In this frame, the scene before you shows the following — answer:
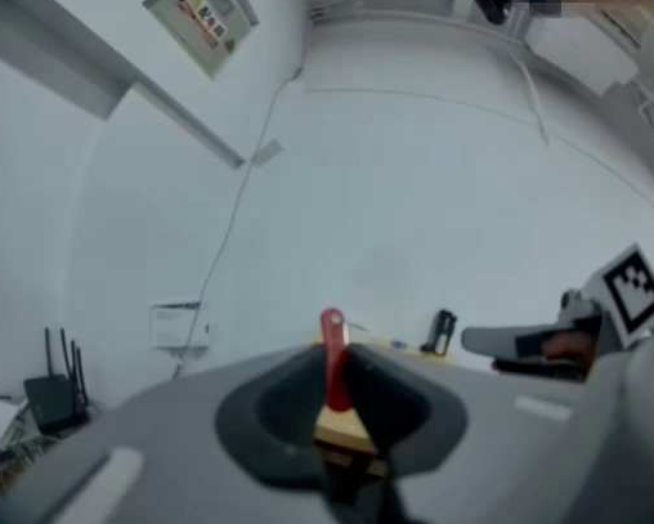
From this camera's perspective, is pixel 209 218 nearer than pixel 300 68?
Yes

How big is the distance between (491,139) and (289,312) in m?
1.449

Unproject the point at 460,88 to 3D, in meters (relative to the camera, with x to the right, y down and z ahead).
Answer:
(0.853, -1.104, 0.810)

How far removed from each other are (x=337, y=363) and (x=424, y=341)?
2.811 feet

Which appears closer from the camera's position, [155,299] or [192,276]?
[155,299]

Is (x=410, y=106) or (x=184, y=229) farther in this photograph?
(x=410, y=106)

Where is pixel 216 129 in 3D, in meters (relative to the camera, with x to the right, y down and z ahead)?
(-0.495, -0.580, 0.687)

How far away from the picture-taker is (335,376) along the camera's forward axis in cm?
10.9

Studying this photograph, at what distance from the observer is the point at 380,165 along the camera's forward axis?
0.891 m

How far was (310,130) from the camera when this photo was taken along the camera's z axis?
99.2 cm

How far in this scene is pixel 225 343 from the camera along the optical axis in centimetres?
99.6

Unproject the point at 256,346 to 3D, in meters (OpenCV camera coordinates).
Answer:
(-0.367, 0.448, 0.955)

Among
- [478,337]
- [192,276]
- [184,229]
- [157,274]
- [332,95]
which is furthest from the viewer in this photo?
[332,95]

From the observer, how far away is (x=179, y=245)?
73.9 cm

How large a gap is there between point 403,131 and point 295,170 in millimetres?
632

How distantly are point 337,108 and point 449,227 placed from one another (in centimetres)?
93.6

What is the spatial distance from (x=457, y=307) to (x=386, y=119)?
105.2cm

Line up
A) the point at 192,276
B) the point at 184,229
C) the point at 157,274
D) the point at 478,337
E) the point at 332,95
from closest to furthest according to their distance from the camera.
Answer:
the point at 478,337 < the point at 157,274 < the point at 184,229 < the point at 192,276 < the point at 332,95

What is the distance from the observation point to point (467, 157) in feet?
2.600

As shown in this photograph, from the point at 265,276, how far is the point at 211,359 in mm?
615

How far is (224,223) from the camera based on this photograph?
0.968 metres

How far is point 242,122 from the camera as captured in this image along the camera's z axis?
31.81 inches

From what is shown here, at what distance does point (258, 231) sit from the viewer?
1.004 meters
